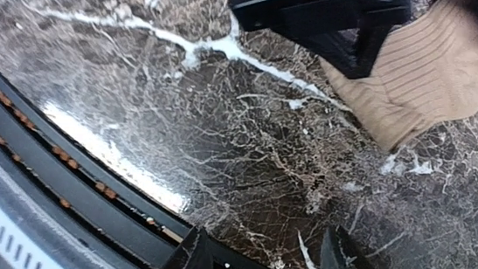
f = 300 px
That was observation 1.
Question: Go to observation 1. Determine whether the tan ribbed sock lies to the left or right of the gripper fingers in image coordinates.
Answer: Right

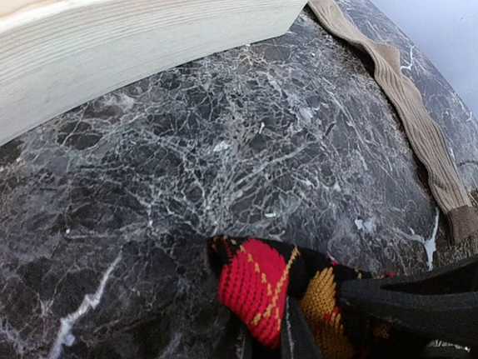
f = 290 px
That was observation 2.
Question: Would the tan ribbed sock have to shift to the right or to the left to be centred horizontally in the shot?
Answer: Left

